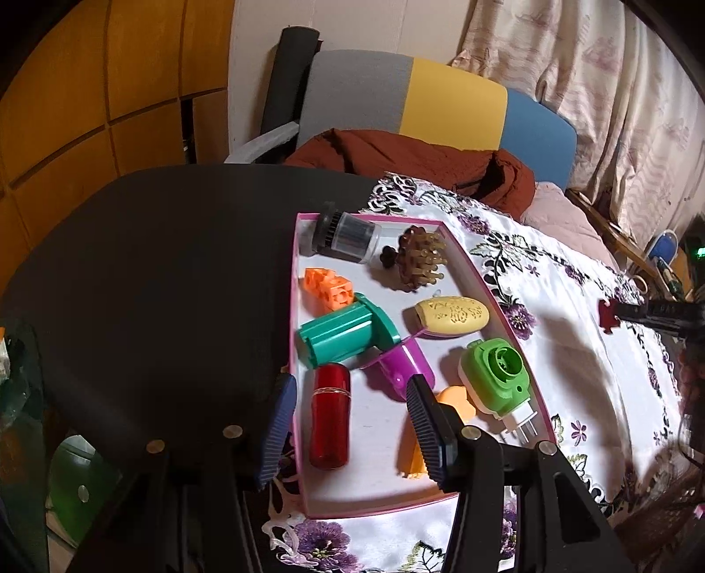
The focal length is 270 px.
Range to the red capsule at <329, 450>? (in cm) 14.4 centimetres
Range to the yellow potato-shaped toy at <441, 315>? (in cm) 22.5 centimetres
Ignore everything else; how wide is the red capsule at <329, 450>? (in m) 0.024 metres
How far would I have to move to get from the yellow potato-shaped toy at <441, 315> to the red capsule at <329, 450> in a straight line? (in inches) 5.7 inches
